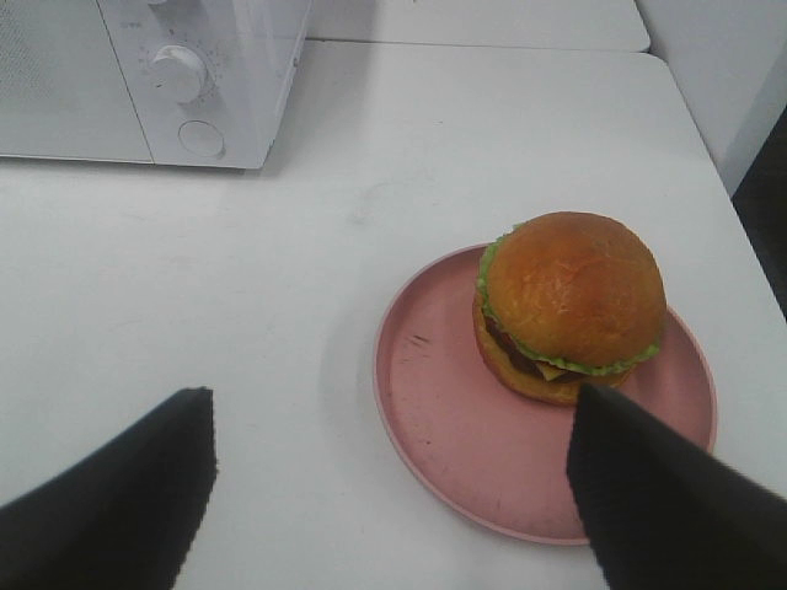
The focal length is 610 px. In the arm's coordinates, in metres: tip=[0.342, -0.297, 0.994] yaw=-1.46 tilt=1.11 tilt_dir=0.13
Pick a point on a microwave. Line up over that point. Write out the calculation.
Microwave: pixel (181, 82)
Going straight down, the gripper lands: below the image
Gap right in the image ≈ -0.146 m
Gap up in the image ≈ 0.331 m
Image right, in the arm's axes = (cos(yaw), sin(yaw)) = (cos(-1.46), sin(-1.46)) = (0.111, -0.994)
Image up, in the arm's axes = (-sin(yaw), cos(yaw)) = (0.994, 0.111)
Move = gap right × image right + gap up × image up = -0.146 × (0.111, -0.994) + 0.331 × (0.994, 0.111) = (0.313, 0.182) m
New position = tip + move = (0.342, -0.297) + (0.313, 0.182) = (0.655, -0.115) m
Length of the move = √(0.313² + 0.182²) = 0.362 m
Lined up to begin with (within 0.02 m)? 0.362 ≥ 0.02, so no
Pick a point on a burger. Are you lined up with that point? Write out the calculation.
Burger: pixel (569, 304)
Going straight down, the gripper lands: below the image
Gap right in the image ≈ 0.088 m
Gap up in the image ≈ 0.141 m
Image right, in the arm's axes = (cos(yaw), sin(yaw)) = (cos(-1.46), sin(-1.46)) = (0.111, -0.994)
Image up, in the arm's axes = (-sin(yaw), cos(yaw)) = (0.994, 0.111)
Move = gap right × image right + gap up × image up = 0.088 × (0.111, -0.994) + 0.141 × (0.994, 0.111) = (0.150, -0.072) m
New position = tip + move = (0.342, -0.297) + (0.150, -0.072) = (0.492, -0.369) m
Length of the move = √(0.150² + (-0.072)²) = 0.166 m
Lined up (within 0.02 m)? 0.166 ≥ 0.02, so no
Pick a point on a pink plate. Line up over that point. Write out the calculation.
Pink plate: pixel (487, 448)
Going straight down, the gripper lands: below the image
Gap right in the image ≈ 0.053 m
Gap up in the image ≈ 0.112 m
Image right, in the arm's axes = (cos(yaw), sin(yaw)) = (cos(-1.46), sin(-1.46)) = (0.111, -0.994)
Image up, in the arm's axes = (-sin(yaw), cos(yaw)) = (0.994, 0.111)
Move = gap right × image right + gap up × image up = 0.053 × (0.111, -0.994) + 0.112 × (0.994, 0.111) = (0.117, -0.040) m
New position = tip + move = (0.342, -0.297) + (0.117, -0.040) = (0.459, -0.337) m
Length of the move = √(0.117² + (-0.040)²) = 0.124 m
Lined up to begin with (within 0.02 m)? 0.124 ≥ 0.02, so no
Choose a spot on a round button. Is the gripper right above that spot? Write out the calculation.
Round button: pixel (201, 138)
Going straight down, the gripper lands: below the image
Gap right in the image ≈ -0.150 m
Gap up in the image ≈ 0.349 m
Image right, in the arm's axes = (cos(yaw), sin(yaw)) = (cos(-1.46), sin(-1.46)) = (0.111, -0.994)
Image up, in the arm's axes = (-sin(yaw), cos(yaw)) = (0.994, 0.111)
Move = gap right × image right + gap up × image up = -0.150 × (0.111, -0.994) + 0.349 × (0.994, 0.111) = (0.330, 0.188) m
New position = tip + move = (0.342, -0.297) + (0.330, 0.188) = (0.672, -0.109) m
Length of the move = √(0.330² + 0.188²) = 0.380 m
Lined up (within 0.02 m)? 0.380 ≥ 0.02, so no
